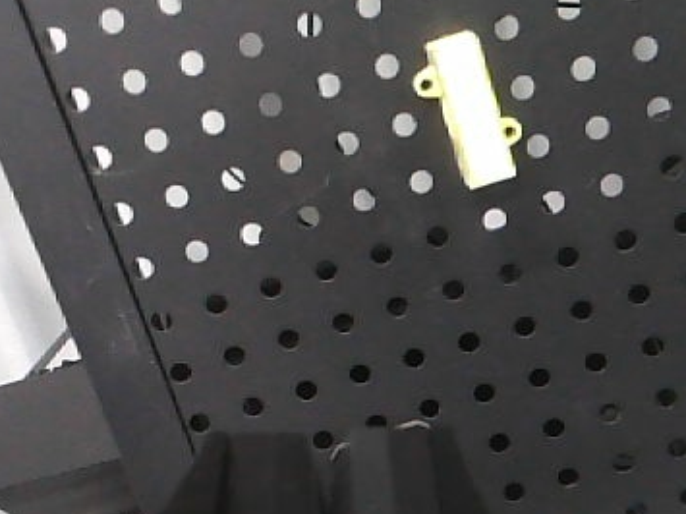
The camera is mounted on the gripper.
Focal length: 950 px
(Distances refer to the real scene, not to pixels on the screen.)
Please determine how far apart the point at 78,203 and the point at 201,460 are. A rough figure will do.
6 inches.
Please determine how far apart the point at 113,31 and the point at 171,470 are. A rough figure will do.
5 inches.
Please determine how far apart the point at 594,281 and the point at 41,99 are. A rough figure will do.
6 inches.
